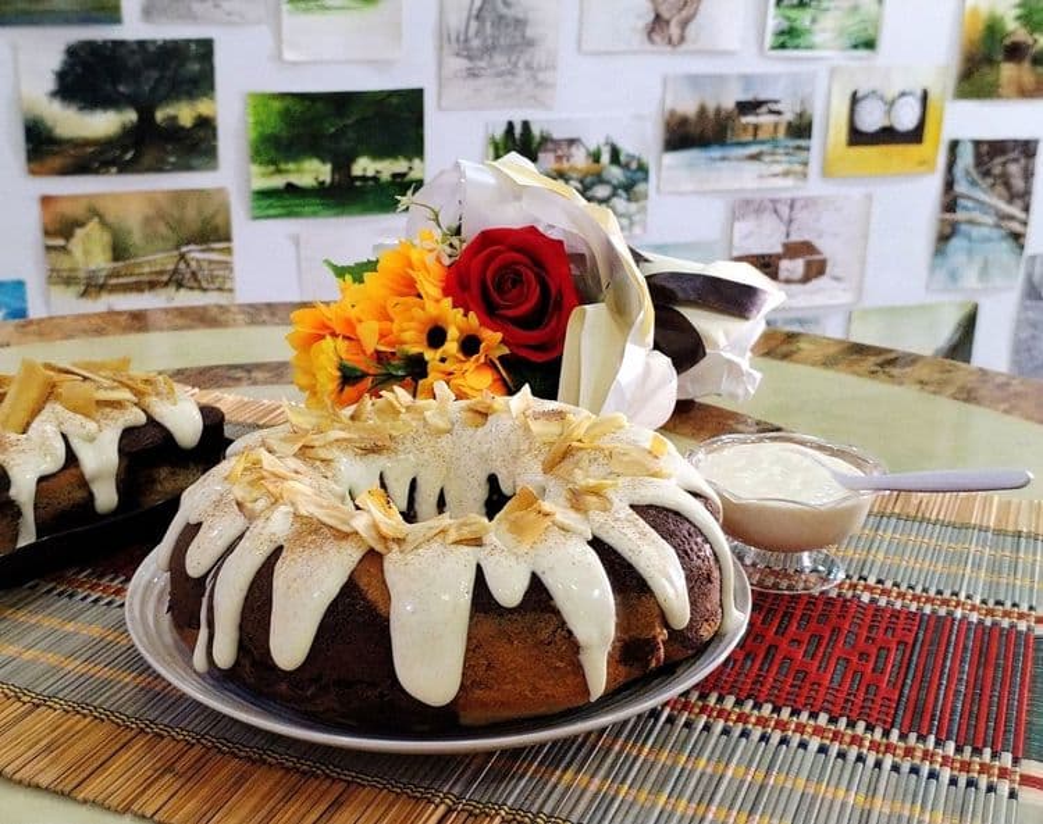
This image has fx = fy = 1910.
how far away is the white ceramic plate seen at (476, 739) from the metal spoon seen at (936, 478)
roughly 32.9 centimetres
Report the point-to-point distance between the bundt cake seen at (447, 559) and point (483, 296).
32.1 centimetres or so.
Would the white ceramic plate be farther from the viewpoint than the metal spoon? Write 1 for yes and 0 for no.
0
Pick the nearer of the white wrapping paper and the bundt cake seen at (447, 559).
Should be the bundt cake.
